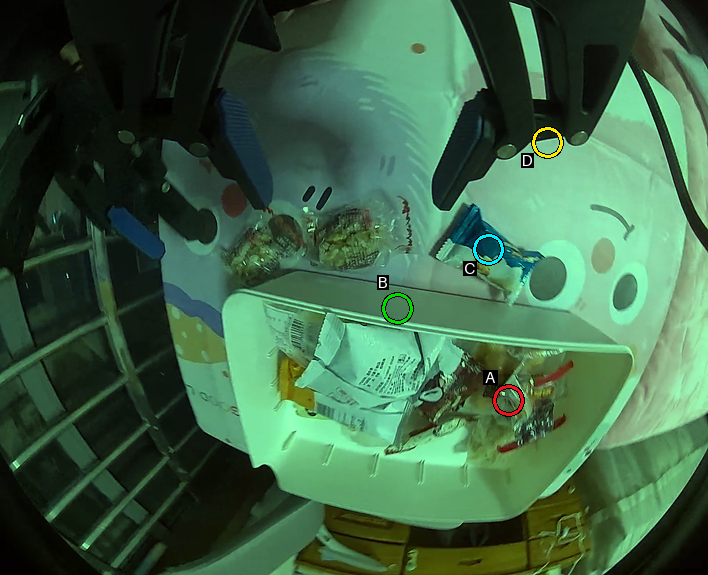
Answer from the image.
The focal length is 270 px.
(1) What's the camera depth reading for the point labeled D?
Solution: 170 mm
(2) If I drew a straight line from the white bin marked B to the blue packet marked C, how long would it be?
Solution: 86 mm
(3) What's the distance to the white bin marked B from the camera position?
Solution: 172 mm
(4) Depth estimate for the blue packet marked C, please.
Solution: 188 mm
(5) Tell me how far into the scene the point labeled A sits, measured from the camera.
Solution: 173 mm
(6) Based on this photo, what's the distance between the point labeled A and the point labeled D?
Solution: 217 mm
